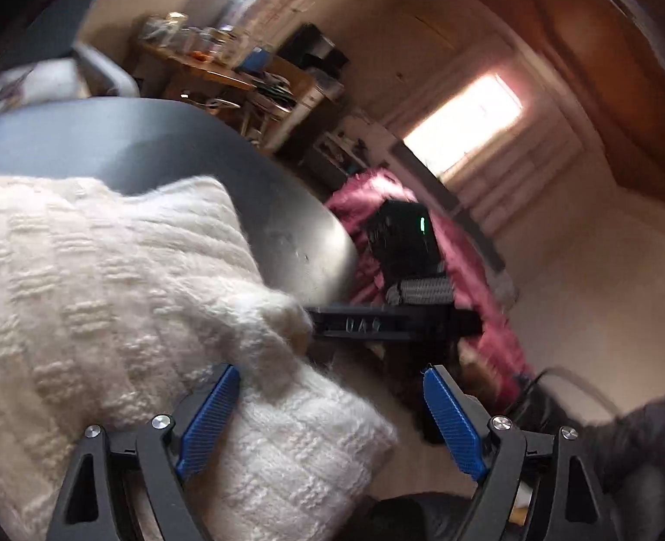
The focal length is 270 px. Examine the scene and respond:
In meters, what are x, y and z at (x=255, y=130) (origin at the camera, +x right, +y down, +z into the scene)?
(-0.496, -0.920, 1.528)

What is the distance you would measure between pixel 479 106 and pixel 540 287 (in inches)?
87.39

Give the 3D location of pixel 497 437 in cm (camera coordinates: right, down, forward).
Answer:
(5.2, 5.1, 6.0)

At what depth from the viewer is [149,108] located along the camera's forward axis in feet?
1.114

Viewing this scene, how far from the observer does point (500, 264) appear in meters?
2.775

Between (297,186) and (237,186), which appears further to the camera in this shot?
(297,186)

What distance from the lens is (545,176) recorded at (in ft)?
7.151

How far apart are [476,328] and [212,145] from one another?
46.9cm

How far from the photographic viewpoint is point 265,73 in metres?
1.332

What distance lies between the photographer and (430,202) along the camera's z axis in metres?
2.619

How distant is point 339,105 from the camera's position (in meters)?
2.324

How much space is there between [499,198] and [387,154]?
1.337 metres

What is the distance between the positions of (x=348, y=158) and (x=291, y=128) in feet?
2.243

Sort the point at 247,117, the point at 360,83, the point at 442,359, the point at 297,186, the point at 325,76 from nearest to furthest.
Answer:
the point at 442,359 < the point at 297,186 < the point at 247,117 < the point at 325,76 < the point at 360,83

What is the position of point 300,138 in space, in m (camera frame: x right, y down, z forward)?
(-0.315, -1.319, 2.417)

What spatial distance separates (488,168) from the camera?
236.7 centimetres

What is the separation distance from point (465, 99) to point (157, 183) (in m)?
2.947

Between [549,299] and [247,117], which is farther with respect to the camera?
[549,299]

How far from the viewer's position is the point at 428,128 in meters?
2.347

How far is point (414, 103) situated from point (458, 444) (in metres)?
2.921

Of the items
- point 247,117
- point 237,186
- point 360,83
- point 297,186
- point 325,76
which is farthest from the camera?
point 360,83

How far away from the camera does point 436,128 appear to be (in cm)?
233.1
